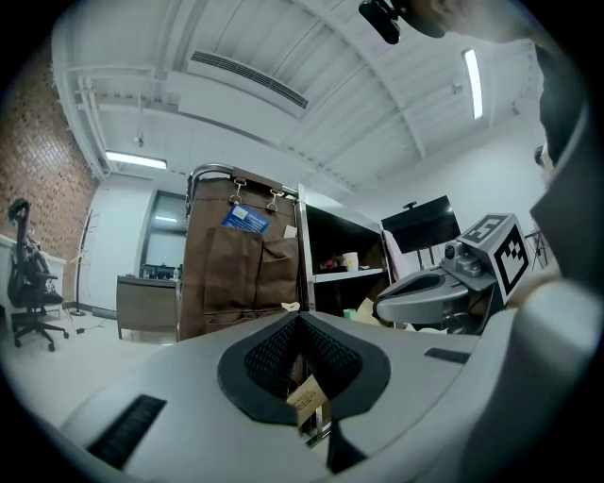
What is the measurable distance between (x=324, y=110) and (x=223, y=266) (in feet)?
8.720

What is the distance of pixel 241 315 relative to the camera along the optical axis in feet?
0.942

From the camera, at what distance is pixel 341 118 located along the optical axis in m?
1.908

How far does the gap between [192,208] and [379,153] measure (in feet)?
11.839

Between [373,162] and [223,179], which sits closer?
[223,179]

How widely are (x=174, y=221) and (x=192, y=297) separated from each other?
12.851 feet

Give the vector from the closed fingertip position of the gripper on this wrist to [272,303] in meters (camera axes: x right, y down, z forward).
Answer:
(-0.077, 0.098, 0.213)

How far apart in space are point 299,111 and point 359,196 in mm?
2983

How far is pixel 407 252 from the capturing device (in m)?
2.543

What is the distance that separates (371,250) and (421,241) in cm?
234.4

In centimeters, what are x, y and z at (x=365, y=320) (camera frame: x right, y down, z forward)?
(7.5, 9.3, 14.5)

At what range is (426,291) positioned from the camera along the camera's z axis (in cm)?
12.1

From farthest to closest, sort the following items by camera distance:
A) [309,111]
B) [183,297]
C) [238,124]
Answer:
[309,111], [238,124], [183,297]

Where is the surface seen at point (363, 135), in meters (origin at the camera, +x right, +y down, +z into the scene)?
(1.205, -2.018, 2.228)

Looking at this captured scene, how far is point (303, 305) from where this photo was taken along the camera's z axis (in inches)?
14.67

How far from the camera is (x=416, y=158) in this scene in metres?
2.613

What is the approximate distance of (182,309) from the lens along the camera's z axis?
0.224 meters

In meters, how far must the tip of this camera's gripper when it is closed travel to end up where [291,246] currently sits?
0.235

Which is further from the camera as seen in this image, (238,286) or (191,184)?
(191,184)

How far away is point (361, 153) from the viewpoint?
268.2 centimetres

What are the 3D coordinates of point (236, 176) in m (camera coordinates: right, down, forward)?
(-0.164, -0.162, 0.326)

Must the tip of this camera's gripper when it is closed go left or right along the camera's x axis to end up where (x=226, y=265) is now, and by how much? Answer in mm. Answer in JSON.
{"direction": "left", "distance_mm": 160}

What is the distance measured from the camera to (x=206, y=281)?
0.251 metres

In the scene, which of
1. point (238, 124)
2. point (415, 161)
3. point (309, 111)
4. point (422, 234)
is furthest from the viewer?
point (415, 161)

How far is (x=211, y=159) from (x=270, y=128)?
1.314 metres

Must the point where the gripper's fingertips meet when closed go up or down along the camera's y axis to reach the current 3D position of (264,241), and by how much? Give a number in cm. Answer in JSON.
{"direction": "up", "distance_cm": 5.2}

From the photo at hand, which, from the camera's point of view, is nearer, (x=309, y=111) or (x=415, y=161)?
(x=309, y=111)
